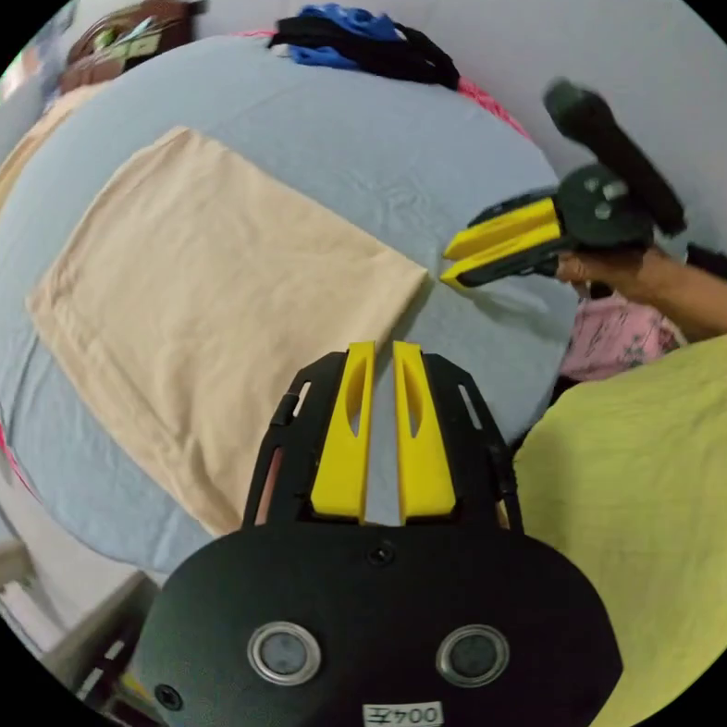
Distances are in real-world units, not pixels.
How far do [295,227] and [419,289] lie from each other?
19.1 centimetres

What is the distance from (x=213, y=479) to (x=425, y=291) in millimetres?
351

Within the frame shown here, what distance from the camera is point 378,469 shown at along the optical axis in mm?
297

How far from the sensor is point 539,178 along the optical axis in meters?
0.495

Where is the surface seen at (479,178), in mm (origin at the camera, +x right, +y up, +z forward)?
(241, 392, 432)

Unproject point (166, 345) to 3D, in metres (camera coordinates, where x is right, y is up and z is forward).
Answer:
(-0.230, 0.018, 0.255)

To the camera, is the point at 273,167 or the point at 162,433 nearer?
the point at 162,433

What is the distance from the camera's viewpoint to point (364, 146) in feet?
1.282

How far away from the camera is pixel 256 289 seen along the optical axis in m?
0.287

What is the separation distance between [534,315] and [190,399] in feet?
1.680

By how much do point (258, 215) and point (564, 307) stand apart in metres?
0.550

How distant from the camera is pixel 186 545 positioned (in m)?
0.236

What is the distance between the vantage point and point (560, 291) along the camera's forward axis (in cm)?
40.9

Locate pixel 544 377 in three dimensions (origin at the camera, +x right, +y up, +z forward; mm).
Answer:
(294, -26, 363)

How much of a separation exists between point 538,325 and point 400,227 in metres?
0.283

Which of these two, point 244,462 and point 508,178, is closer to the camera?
point 244,462

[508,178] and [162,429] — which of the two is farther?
[508,178]

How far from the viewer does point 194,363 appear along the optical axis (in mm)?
258

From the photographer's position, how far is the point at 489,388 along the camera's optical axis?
341mm

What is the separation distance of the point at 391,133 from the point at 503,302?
42.1 centimetres

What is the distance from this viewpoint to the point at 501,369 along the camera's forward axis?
0.350 metres
